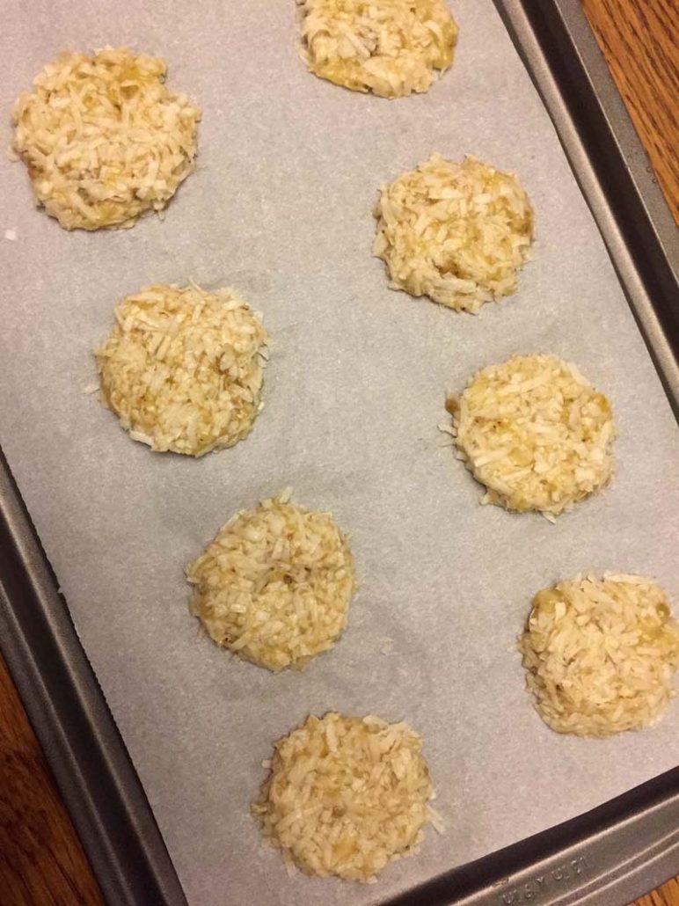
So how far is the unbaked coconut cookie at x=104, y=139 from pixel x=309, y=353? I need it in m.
~0.110 m

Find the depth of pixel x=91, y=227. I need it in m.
~0.480 m

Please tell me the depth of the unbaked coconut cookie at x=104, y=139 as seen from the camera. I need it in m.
~0.470 m

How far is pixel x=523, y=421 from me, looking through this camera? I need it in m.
~0.476 m

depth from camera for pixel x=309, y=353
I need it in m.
~0.494 m

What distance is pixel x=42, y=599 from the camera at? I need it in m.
~0.459 m

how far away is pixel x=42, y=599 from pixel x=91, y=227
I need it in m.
~0.140 m

